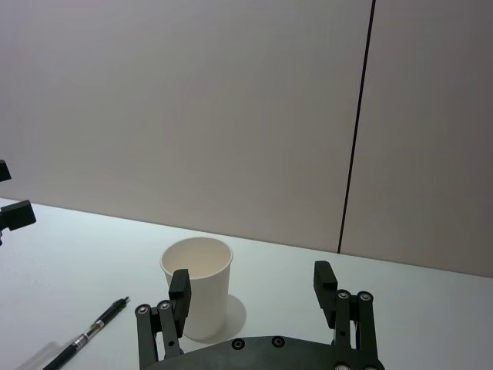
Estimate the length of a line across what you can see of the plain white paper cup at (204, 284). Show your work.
Actual size ≈ 13.2 cm
Edges: (189, 238), (220, 328)
Size in the image = √((220 − 189)² + (328 − 238)²) = 95 px
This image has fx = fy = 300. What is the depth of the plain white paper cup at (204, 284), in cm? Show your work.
Depth = focal length × actual size / size in the image = 300 × 13.2 / 95 = 41.7 cm
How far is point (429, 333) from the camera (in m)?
0.41
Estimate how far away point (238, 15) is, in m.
0.45
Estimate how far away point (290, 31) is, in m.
0.43
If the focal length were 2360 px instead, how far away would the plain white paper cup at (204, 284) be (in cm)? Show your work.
Depth = focal length × actual size / size in the image = 2360 × 13.2 / 95 = 327.9 cm
